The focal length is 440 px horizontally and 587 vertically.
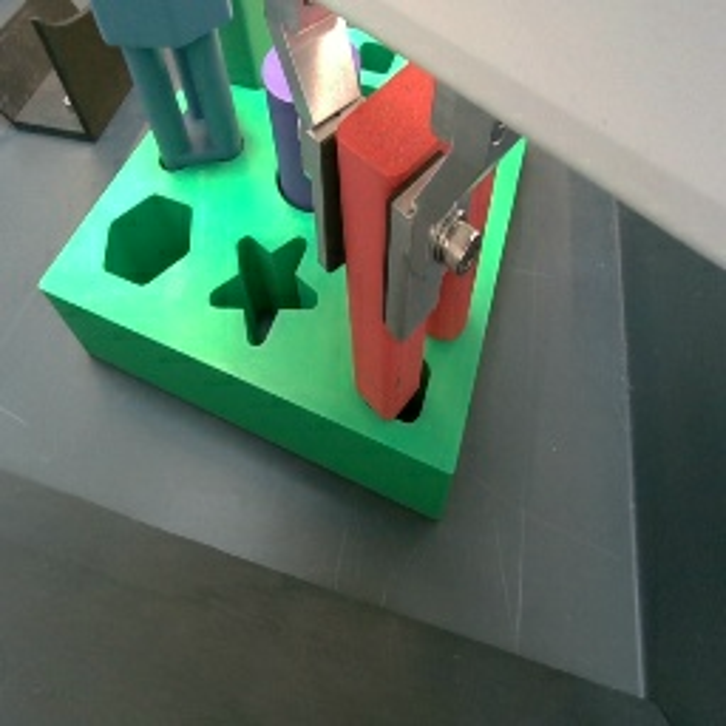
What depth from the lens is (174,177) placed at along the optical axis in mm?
267

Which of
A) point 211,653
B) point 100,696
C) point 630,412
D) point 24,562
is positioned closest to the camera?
point 100,696

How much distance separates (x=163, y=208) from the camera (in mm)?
267

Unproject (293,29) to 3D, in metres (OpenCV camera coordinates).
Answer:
(-0.017, -0.068, 0.120)

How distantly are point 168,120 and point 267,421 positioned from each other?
0.468 ft

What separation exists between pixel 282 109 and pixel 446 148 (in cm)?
12.2

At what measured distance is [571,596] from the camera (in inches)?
8.19

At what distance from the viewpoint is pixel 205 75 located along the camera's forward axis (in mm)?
235

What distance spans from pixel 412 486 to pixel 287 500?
0.069 meters

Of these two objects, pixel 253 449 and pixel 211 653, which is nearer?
pixel 211 653

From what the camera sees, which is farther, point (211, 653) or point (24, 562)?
point (24, 562)

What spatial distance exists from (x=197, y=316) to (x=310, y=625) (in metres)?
0.124

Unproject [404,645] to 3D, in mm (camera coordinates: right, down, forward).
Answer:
(21, 91, 189)

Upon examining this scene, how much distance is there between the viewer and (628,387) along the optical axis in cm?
25.1

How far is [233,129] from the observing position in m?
0.263

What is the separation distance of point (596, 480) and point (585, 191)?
0.551 feet

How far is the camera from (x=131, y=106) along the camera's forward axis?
384 millimetres

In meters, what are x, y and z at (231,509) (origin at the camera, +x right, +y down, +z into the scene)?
(-0.065, 0.058, 0.233)

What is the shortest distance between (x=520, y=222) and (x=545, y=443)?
0.126 m

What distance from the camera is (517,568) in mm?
214

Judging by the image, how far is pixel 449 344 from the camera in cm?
20.9

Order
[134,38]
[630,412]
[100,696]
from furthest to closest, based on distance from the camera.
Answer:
[630,412]
[134,38]
[100,696]
